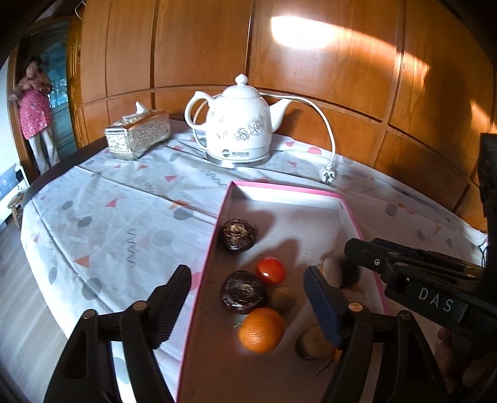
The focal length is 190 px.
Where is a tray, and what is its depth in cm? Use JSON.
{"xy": [303, 224], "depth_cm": 26.9}
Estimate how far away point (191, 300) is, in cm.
17.4
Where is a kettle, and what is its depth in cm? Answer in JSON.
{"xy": [240, 125], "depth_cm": 34.0}
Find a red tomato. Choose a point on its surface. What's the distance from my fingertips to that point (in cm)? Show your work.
Where the fingertips would meet: pixel (246, 265), depth ≈ 13.1 cm
Red tomato: pixel (271, 272), depth ≈ 18.1 cm
Ahead = object depth - fingertip depth = 18.1 - 13.1 = 5.0 cm
Right of the fingertips ≈ 2.5 cm
Down from the fingertips ≈ 2.0 cm
Distance = sqrt(ahead^2 + right^2 + down^2) = sqrt(5.0^2 + 2.5^2 + 2.0^2) = 5.9 cm
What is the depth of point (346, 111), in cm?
38.1
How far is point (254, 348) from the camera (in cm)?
12.0
